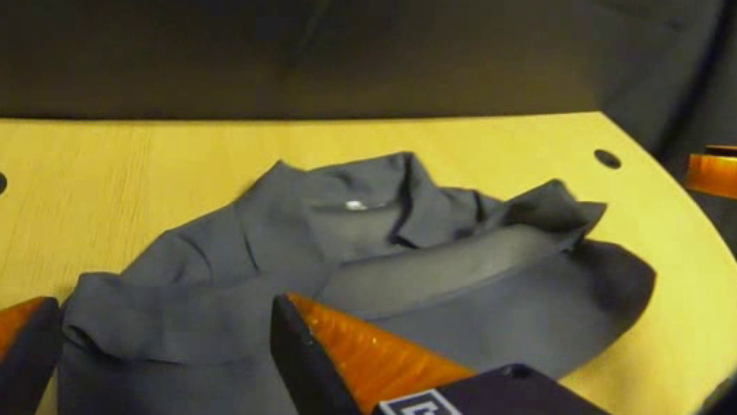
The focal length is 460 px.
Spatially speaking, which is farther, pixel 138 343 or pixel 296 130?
pixel 296 130

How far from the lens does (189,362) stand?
28.5cm

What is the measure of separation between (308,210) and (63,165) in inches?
10.23

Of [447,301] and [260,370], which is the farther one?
[447,301]

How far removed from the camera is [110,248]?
341mm

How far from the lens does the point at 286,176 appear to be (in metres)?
0.432

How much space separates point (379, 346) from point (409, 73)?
16.62 inches

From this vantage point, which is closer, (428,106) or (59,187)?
(59,187)

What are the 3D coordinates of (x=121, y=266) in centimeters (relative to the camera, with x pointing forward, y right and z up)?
(33.1, -19.6, -6.3)

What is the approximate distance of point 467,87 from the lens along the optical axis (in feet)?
1.809

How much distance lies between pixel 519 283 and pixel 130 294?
332mm

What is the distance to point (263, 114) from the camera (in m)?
0.496

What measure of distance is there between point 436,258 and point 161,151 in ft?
1.019

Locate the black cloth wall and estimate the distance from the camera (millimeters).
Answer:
(166, 10), 311 millimeters

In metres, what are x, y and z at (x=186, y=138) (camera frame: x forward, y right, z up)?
(0.468, -0.203, 0.086)

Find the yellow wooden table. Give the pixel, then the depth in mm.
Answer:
(111, 196), 380 mm

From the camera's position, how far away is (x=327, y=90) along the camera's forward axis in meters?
0.490

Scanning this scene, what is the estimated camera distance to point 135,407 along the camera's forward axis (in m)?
0.246

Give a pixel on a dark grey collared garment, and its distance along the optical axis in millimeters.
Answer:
(335, 279), 377 millimeters

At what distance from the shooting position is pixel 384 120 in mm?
585
